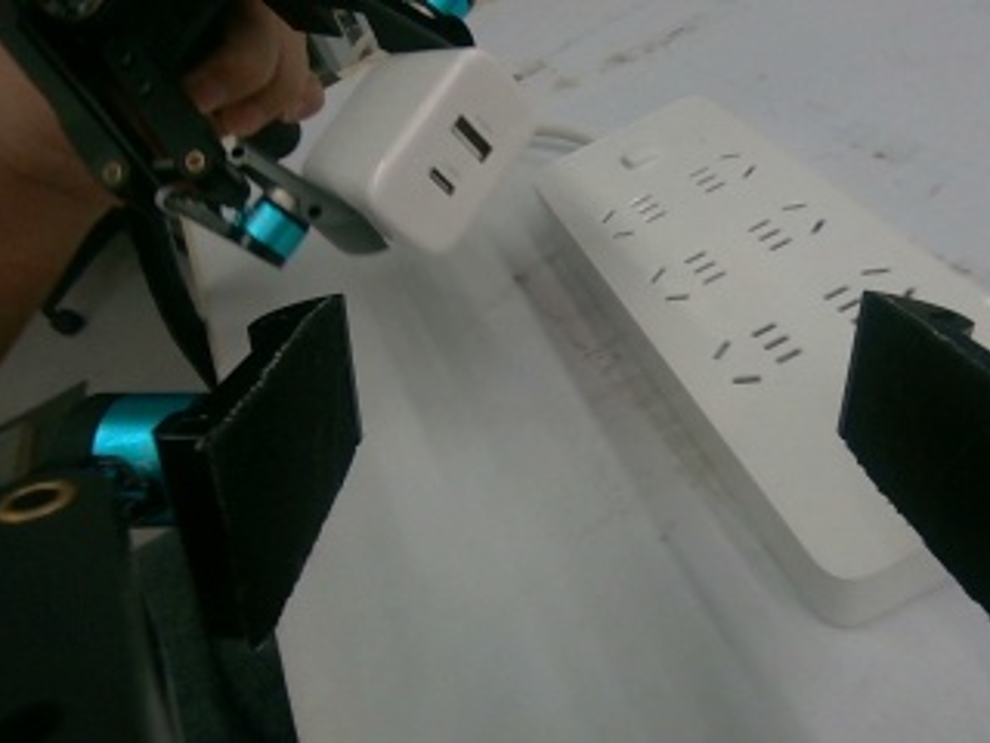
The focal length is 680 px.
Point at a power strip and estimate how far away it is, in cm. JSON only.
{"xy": [737, 255], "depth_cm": 22.6}
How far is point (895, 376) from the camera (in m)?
0.098
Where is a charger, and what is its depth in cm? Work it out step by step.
Pixel: (425, 134)
Opposite edges: (368, 218), (487, 52)
Size in pixels = sqrt((487 - 368)**2 + (218 - 52)**2) = 204 px
Actual size ~ 5.1 cm
Distance from the camera = focal length * actual size / size in pixels = 680 * 5.1 / 204 = 17.0 cm
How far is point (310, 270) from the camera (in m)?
0.356
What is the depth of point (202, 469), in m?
0.070
